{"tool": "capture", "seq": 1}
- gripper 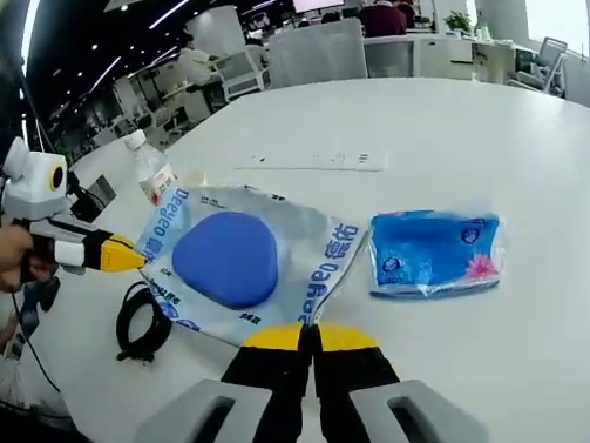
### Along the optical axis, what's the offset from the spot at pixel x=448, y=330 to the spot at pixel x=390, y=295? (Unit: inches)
approximately 1.8 inches

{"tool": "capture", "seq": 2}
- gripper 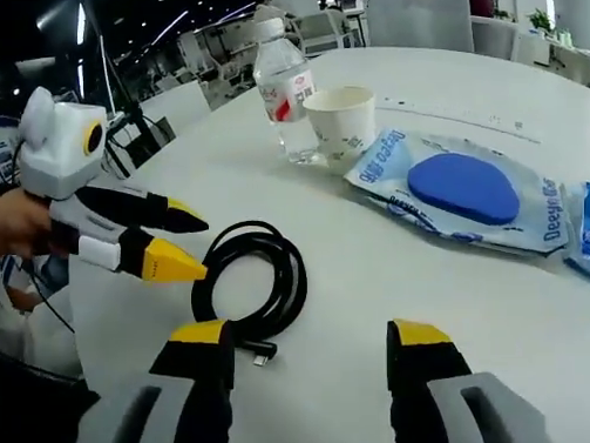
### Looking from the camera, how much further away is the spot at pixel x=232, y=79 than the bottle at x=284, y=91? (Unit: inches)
approximately 143.6 inches

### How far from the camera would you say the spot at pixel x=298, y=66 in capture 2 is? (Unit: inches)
approximately 8.9 inches

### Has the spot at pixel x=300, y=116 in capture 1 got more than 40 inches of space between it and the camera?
nope

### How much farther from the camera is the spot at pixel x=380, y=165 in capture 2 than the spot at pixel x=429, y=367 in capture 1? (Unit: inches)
3.0 inches

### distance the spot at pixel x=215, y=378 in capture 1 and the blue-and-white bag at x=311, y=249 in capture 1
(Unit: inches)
approximately 6.7 inches

